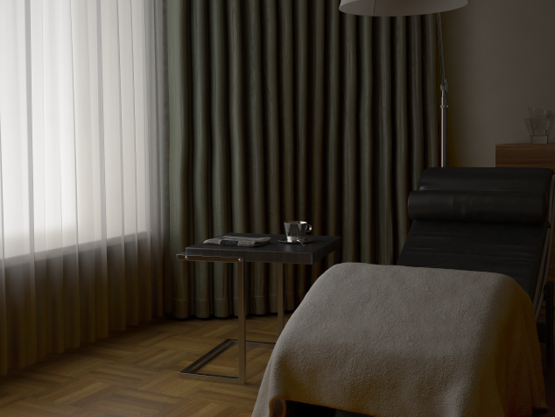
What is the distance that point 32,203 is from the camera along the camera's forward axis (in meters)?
3.09

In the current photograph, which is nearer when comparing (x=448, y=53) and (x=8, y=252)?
(x=8, y=252)

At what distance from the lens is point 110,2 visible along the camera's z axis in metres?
3.53

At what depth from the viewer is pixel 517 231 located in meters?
3.34

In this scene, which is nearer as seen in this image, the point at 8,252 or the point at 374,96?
the point at 8,252

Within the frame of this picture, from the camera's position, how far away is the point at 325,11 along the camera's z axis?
4.21m

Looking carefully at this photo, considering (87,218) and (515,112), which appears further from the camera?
(515,112)

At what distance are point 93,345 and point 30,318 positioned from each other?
509 millimetres

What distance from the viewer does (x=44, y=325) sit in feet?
10.5

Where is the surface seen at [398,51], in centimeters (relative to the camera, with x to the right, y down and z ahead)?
(67, -87, 429)

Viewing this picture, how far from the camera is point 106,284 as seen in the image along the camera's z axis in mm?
3525

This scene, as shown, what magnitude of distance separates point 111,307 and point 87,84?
3.49ft

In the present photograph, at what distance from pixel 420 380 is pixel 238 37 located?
2.33 m

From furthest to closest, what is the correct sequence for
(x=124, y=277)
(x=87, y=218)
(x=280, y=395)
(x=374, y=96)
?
(x=374, y=96) > (x=124, y=277) > (x=87, y=218) > (x=280, y=395)

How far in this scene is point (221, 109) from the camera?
3.95 meters

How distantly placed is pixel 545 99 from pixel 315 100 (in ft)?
4.17

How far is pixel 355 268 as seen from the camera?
263 centimetres

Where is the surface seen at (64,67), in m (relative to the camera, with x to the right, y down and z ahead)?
(-0.92, -0.61, 3.26)

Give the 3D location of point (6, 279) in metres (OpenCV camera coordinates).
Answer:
(-1.08, 0.28, 3.02)

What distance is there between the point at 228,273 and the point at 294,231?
3.18 ft

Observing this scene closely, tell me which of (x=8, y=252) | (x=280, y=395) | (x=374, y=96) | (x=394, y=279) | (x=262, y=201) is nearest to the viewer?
(x=280, y=395)

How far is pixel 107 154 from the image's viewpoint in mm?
3567

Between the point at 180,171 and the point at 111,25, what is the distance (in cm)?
82
